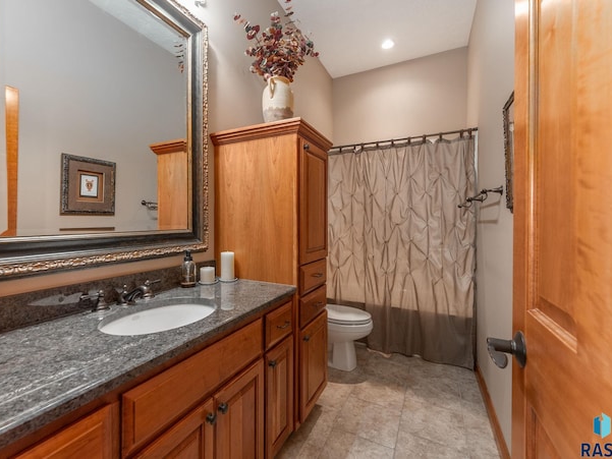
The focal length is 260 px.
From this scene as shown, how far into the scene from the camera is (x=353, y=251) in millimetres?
2615

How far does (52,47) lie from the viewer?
3.02 feet

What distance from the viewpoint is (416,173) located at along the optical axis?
239 centimetres

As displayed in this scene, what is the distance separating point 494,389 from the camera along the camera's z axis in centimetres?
164

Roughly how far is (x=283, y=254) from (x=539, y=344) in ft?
3.52

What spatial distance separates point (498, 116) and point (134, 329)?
2.16 m

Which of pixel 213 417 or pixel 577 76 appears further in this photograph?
pixel 213 417

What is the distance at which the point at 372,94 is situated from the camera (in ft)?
9.78

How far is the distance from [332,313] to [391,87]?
2478 millimetres

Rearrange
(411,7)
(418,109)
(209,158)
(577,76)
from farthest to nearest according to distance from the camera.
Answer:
(418,109)
(411,7)
(209,158)
(577,76)

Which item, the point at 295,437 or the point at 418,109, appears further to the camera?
the point at 418,109

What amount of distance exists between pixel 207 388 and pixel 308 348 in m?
0.77

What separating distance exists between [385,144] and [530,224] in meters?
2.35

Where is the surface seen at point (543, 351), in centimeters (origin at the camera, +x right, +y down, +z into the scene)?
(47, 24, 53)

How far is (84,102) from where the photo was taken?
100cm

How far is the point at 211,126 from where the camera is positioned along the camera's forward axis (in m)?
1.55

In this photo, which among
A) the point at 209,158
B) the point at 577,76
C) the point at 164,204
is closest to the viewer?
the point at 577,76

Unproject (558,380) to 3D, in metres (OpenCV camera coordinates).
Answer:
(0.44, 0.27, 0.47)

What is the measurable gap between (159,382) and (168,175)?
0.99 metres

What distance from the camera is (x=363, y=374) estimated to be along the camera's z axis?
7.12 ft

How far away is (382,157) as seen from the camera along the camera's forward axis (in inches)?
98.5

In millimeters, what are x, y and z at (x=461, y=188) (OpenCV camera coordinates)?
(1310, -343, 2246)

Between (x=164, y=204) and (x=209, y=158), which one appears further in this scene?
(x=209, y=158)
